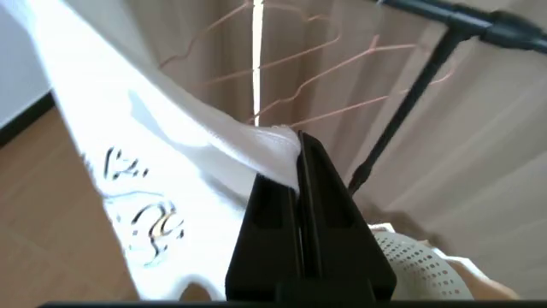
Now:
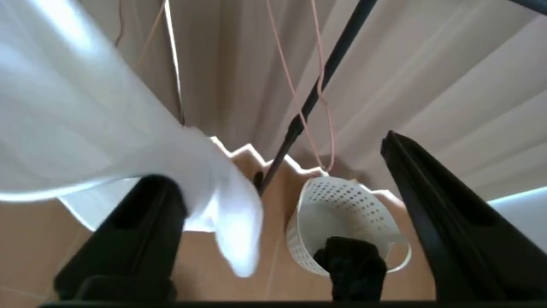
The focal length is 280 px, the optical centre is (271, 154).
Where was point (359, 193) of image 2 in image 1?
[429, 257]
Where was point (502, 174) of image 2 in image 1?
out of view
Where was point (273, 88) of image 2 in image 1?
[343, 137]
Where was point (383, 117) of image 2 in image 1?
[460, 176]
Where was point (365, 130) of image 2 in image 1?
[439, 188]
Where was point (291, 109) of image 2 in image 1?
[359, 156]
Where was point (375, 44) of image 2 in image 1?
[451, 101]
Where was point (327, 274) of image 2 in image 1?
out of view
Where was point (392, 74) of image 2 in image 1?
[470, 132]
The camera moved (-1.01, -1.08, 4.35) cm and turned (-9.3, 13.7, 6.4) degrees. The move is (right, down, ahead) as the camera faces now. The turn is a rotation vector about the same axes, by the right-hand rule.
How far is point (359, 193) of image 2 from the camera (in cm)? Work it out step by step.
Same point in image 1: (429, 257)
Lens distortion: small
Corrected for the turn = (429, 257) rotated by (9.3, -13.7, -6.4) degrees = (352, 188)
Shift in x = 352 − 359 = -7 px, too small to triangulate
Depth by eye ≈ 118.2 cm
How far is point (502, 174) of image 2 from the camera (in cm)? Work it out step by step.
Same point in image 1: out of view, so can't triangulate
Depth by eye ≈ 105.8 cm
